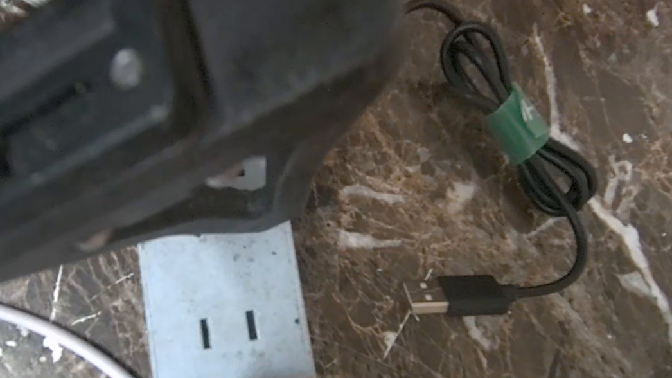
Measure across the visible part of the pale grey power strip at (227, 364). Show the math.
Physical span ≈ 4.4 cm
Edges: (152, 374), (311, 355)
Span in the image = √((311 - 152)² + (374 - 355)²) = 160 px
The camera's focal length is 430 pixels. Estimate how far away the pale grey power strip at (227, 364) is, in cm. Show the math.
Depth = focal length × physical span / span in the image = 430 × 4.4 / 160 = 11.8 cm
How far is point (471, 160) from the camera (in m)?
0.167
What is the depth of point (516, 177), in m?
0.168
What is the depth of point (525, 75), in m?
0.176
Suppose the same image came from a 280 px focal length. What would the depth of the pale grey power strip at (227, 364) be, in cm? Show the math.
Depth = focal length × physical span / span in the image = 280 × 4.4 / 160 = 7.7 cm
